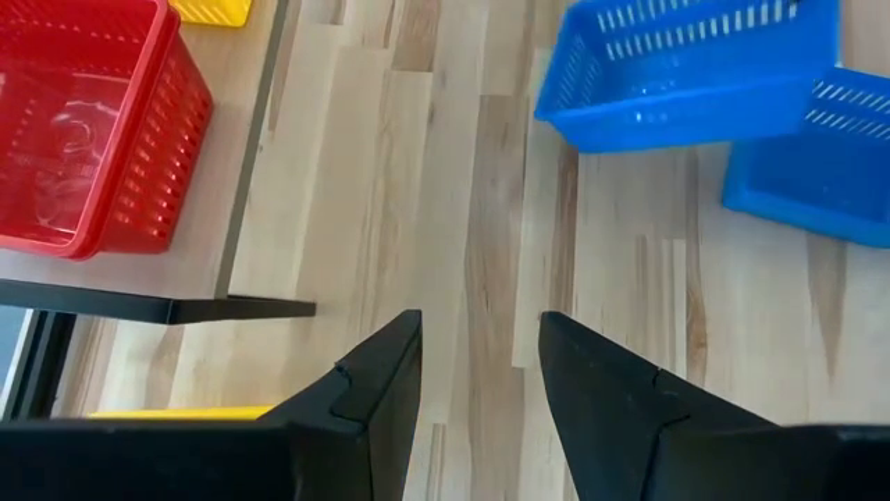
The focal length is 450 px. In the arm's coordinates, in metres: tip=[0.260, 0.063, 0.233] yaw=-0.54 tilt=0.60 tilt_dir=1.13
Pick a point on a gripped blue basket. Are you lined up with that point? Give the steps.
Gripped blue basket: pixel (808, 180)
Spot straight below the gripper: (483, 356)
Error right in the picture ≈ 0.271 m
Error up in the picture ≈ 0.140 m
Picture right, in the arm's axes = (cos(yaw), sin(yaw)) = (cos(-0.54), sin(-0.54)) = (0.858, -0.514)
Picture up, in the arm's axes = (-sin(yaw), cos(yaw)) = (0.514, 0.858)
Move = error right × picture right + error up × picture up = 0.271 × (0.858, -0.514) + 0.140 × (0.514, 0.858) = (0.304, -0.019) m
New position = tip + move = (0.260, 0.063) + (0.304, -0.019) = (0.564, 0.044) m
Length of the move = √(0.304² + (-0.019)²) = 0.305 m
Lined up (within 0.02 m)? 0.305 ≥ 0.02, so no
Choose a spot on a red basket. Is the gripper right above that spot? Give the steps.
Red basket: pixel (106, 105)
Spot straight below the gripper: (483, 356)
Error right in the picture ≈ -0.204 m
Error up in the picture ≈ 0.131 m
Picture right, in the arm's axes = (cos(yaw), sin(yaw)) = (cos(-0.54), sin(-0.54)) = (0.858, -0.514)
Picture up, in the arm's axes = (-sin(yaw), cos(yaw)) = (0.514, 0.858)
Move = error right × picture right + error up × picture up = -0.204 × (0.858, -0.514) + 0.131 × (0.514, 0.858) = (-0.108, 0.217) m
New position = tip + move = (0.260, 0.063) + (-0.108, 0.217) = (0.152, 0.280) m
Length of the move = √((-0.108)² + 0.217²) = 0.242 m
Lined up (within 0.02 m)? 0.242 ≥ 0.02, so no
